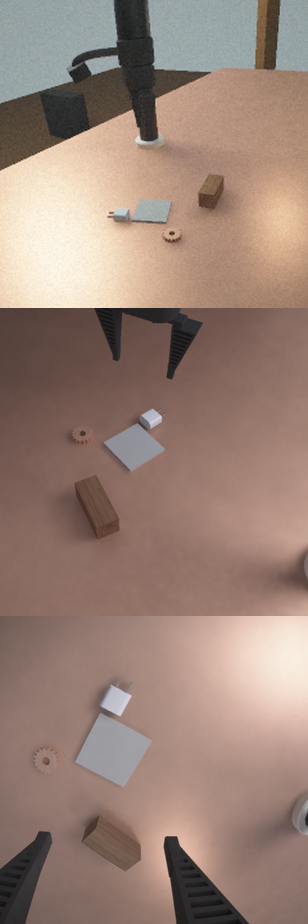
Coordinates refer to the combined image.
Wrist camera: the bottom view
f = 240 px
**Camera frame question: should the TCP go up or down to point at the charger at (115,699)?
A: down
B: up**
B: up

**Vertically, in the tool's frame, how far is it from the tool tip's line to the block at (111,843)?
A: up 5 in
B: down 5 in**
B: down 5 in

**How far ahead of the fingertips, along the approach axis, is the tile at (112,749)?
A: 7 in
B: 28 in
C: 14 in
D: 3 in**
A: 7 in

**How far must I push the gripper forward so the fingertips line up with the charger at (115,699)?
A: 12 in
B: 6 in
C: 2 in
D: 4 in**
B: 6 in

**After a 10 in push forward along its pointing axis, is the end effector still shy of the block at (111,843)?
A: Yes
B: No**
B: No

